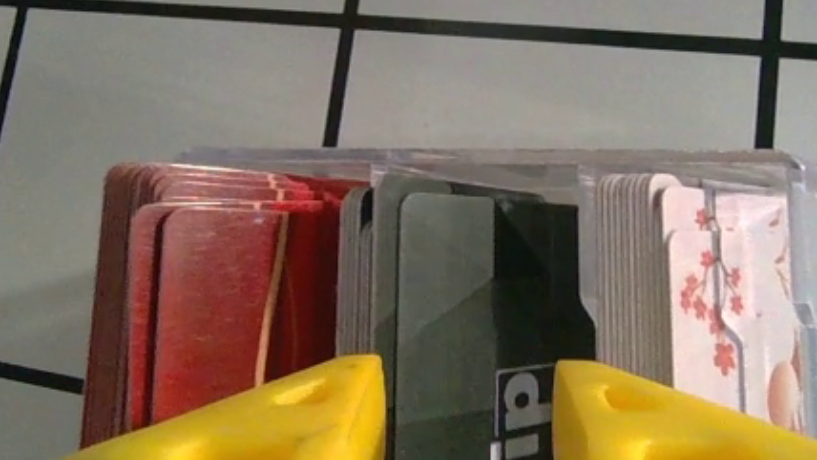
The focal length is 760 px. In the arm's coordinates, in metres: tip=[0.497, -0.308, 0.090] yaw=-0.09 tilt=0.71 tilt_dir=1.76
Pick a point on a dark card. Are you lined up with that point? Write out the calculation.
Dark card: pixel (457, 281)
Going straight down, the gripper lands at: (500, 379)
Error right in the picture ≈ -0.005 m
Error up in the picture ≈ 0.016 m
Picture right, in the arm's axes = (cos(yaw), sin(yaw)) = (cos(-0.09), sin(-0.09)) = (0.996, -0.090)
Picture up, in the arm's axes = (-sin(yaw), cos(yaw)) = (0.090, 0.996)
Move = error right × picture right + error up × picture up = -0.005 × (0.996, -0.090) + 0.016 × (0.090, 0.996) = (-0.004, 0.016) m
New position = tip + move = (0.497, -0.308) + (-0.004, 0.016) = (0.493, -0.292) m
Length of the move = √((-0.004)² + 0.016²) = 0.016 m
Lined up (within 0.02 m)? 0.016 < 0.02, so yes
